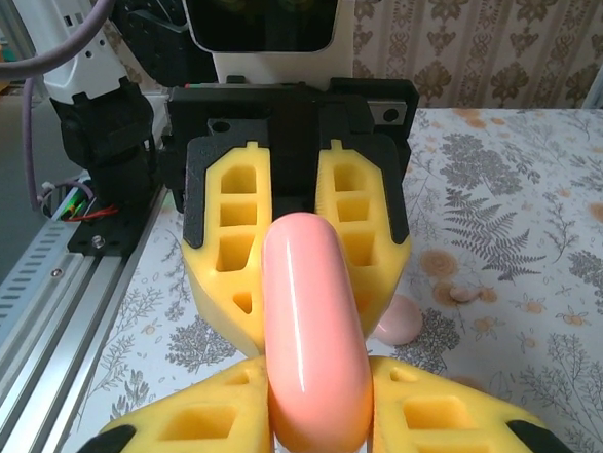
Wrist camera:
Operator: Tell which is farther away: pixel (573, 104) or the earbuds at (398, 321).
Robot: pixel (573, 104)
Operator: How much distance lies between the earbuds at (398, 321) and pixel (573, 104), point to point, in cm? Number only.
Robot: 66.8
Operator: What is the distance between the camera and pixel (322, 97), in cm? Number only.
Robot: 14.5
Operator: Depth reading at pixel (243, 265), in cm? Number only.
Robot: 11.9
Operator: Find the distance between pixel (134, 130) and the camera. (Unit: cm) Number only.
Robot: 42.7
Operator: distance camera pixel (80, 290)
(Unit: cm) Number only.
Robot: 40.8
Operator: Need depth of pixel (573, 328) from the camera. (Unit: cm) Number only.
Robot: 36.1
